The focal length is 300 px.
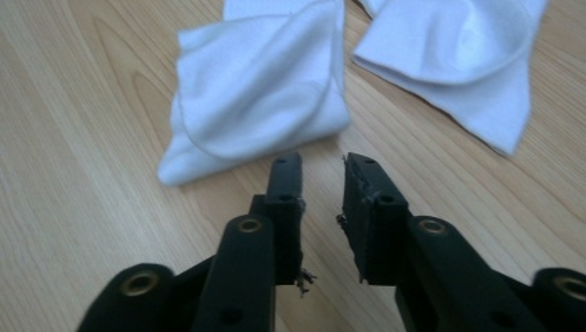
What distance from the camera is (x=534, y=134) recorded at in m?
0.159

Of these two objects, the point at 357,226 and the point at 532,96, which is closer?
the point at 357,226

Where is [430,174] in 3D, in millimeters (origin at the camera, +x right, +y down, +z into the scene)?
(69, 5, 150)

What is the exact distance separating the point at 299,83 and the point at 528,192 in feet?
0.411

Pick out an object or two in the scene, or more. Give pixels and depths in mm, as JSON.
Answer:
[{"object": "crumpled white cloths", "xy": [263, 83], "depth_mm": 130}]

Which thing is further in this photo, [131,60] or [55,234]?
[131,60]

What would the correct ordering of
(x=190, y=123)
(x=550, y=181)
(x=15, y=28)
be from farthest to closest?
(x=15, y=28) > (x=550, y=181) > (x=190, y=123)

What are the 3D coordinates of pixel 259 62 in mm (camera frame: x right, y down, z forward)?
(-14, -44, 128)

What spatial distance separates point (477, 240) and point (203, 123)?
134 millimetres

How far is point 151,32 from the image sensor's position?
0.177m

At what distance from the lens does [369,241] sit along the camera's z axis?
7.6 cm

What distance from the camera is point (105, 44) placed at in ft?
0.565

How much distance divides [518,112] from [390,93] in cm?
6.3

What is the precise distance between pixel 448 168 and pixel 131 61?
0.592ft

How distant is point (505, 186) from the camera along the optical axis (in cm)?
14.9

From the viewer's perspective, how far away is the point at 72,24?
0.177 m

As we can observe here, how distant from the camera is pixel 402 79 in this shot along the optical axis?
0.161m

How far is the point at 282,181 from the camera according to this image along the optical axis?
0.086m
